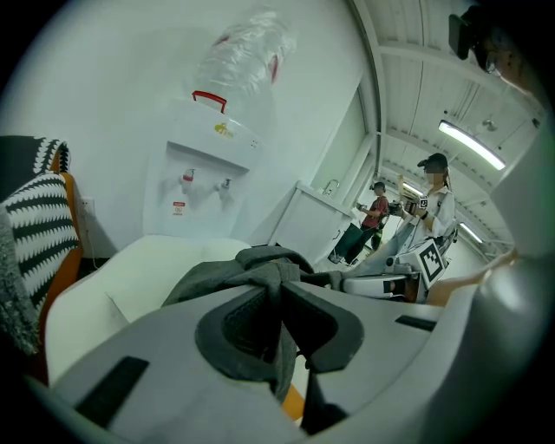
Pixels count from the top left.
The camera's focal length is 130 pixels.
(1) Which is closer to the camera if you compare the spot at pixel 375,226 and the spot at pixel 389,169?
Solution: the spot at pixel 375,226
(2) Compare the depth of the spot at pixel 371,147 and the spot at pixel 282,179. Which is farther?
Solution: the spot at pixel 371,147
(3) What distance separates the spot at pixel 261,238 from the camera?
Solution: approximately 4.1 ft
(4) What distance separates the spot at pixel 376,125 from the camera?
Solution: approximately 6.4 ft
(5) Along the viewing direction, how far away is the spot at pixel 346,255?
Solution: approximately 7.0 ft
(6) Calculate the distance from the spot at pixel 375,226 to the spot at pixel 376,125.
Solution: approximately 6.9 ft
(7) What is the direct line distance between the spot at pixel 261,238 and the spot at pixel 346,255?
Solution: approximately 5.7 ft
